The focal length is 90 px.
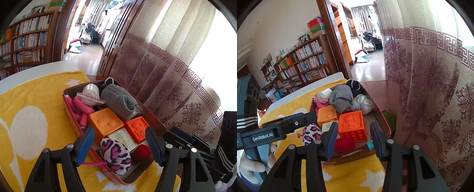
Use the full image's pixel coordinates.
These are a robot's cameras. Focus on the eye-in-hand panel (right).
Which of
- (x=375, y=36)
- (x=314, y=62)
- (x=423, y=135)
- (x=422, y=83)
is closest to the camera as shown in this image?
(x=422, y=83)

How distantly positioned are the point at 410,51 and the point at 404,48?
64 mm

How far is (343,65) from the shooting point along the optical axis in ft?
5.16

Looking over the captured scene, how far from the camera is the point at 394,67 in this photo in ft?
2.13

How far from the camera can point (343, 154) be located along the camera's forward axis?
13.1 cm

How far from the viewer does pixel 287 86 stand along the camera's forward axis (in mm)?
1853

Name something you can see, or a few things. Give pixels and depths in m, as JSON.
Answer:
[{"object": "red ball", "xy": [344, 144], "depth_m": 0.164}, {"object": "bookshelf", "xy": [303, 66], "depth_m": 1.511}]

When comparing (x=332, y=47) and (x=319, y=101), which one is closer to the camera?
(x=319, y=101)

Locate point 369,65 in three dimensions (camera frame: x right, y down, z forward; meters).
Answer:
(0.490, -1.080, 2.577)

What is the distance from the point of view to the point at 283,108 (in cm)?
44.9

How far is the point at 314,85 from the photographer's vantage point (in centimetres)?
57.8

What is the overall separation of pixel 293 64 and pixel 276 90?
5.929 feet

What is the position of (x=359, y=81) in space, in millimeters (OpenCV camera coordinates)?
(124, -422, 1950)

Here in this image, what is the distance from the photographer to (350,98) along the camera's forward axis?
8.35 inches

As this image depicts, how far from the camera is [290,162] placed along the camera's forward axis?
0.04 metres

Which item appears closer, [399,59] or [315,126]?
[315,126]

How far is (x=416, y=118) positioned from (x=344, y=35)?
264.5 centimetres

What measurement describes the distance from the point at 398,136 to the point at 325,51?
143.6cm
